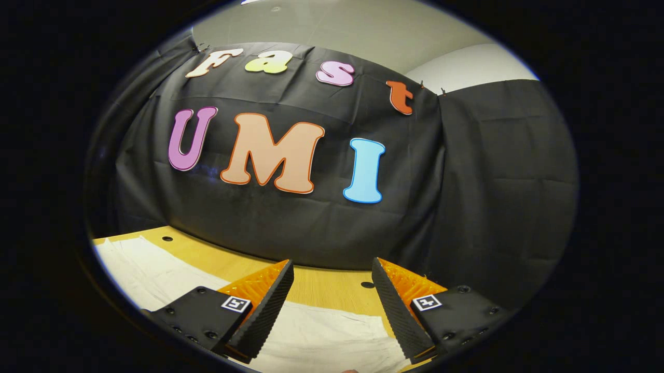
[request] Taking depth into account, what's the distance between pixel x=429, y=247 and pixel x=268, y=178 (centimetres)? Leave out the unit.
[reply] 87.6
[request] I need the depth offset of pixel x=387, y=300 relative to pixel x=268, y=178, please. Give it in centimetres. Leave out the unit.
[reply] -44.7
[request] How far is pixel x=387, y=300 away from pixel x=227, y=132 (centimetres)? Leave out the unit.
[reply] 66.3
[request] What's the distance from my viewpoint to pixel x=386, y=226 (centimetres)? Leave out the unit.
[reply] 64.5
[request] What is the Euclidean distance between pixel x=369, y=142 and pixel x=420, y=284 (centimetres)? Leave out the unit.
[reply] 61.0
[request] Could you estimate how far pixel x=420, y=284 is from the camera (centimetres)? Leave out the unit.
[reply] 9.0
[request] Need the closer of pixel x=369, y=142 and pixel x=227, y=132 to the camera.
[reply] pixel x=227, y=132
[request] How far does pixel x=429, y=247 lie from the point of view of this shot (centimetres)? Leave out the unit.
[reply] 74.8
